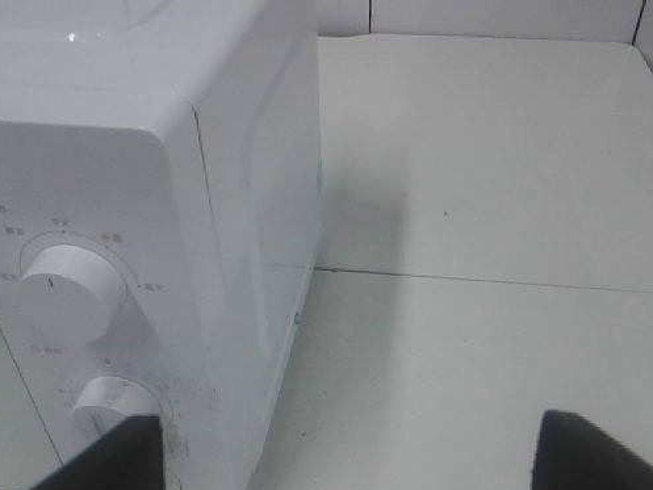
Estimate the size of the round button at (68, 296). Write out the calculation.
Actual size: about 3.8 cm
Edge pixels: (47, 334), (93, 253)
Size in pixels = sqrt((93 - 47)^2 + (334 - 253)^2) = 93 px
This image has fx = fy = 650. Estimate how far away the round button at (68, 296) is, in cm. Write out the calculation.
Distance from the camera = focal length * actual size / size in pixels = 650 * 3.8 / 93 = 26.6 cm
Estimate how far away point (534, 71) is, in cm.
92.3
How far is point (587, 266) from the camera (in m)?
0.574
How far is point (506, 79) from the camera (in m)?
0.902
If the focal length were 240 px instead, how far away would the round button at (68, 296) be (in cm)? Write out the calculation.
Distance from the camera = focal length * actual size / size in pixels = 240 * 3.8 / 93 = 9.8 cm
